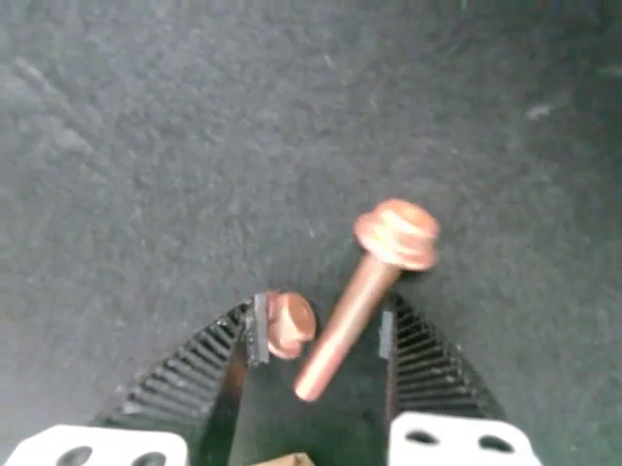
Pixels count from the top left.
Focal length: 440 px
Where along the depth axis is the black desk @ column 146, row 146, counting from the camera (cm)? Approx. 12 centimetres
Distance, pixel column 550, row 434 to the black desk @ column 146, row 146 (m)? Approx. 0.14 metres
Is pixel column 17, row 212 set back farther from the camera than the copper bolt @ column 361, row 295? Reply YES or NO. YES
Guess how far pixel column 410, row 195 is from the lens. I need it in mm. Approx. 110 millimetres
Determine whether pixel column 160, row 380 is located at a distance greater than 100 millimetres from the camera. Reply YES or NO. NO
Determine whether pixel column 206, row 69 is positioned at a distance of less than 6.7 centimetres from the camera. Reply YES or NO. NO
